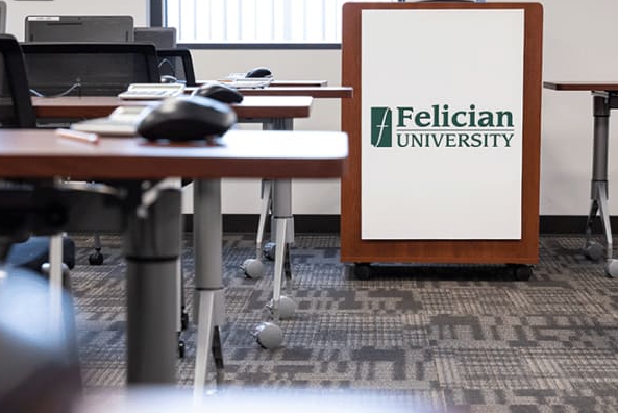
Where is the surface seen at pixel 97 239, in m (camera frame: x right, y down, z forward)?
(-1.02, 0.16, 5.43)

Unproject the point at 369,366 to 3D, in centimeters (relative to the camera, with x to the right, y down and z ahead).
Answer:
(18, 47, 331)

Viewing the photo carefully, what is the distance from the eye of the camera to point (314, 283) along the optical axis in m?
4.76

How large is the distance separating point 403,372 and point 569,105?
3340 millimetres

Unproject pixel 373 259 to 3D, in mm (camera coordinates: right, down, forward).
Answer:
(273, 223, 4754)

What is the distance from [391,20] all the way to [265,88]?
3.63 ft

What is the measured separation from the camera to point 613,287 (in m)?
4.65

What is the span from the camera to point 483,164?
15.4 ft

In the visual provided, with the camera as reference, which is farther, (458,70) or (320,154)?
(458,70)

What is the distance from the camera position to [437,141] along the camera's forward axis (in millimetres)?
4698

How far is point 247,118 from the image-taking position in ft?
7.98

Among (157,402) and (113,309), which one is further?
(113,309)

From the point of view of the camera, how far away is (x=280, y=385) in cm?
306

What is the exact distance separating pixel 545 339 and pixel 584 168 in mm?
2709

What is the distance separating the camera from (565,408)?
286 cm

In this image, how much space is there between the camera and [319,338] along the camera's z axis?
3.70 meters

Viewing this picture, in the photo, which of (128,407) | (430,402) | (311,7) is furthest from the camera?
(311,7)

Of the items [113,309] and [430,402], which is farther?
[113,309]

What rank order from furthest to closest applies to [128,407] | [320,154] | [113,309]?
[113,309]
[320,154]
[128,407]

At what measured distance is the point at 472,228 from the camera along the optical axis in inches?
186

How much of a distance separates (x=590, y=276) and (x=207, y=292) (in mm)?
2661

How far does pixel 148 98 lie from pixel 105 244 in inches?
141

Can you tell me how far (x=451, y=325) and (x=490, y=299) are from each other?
1.73 ft
